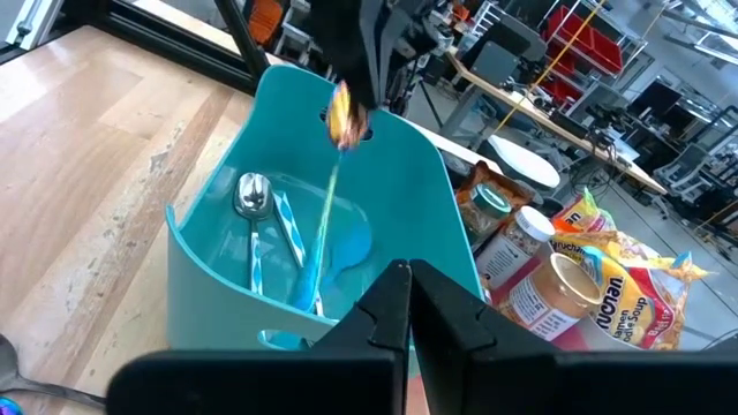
From where the picture was taken, point x=435, y=293 is about 8.1 centimeters away.
A straight line from point x=715, y=332 to point x=291, y=138 would be 383.5 centimeters long.
Point x=614, y=340 is at a depth of 36.1 centimeters.
From point x=498, y=142 to point x=435, y=293 it is 200.0 centimeters.
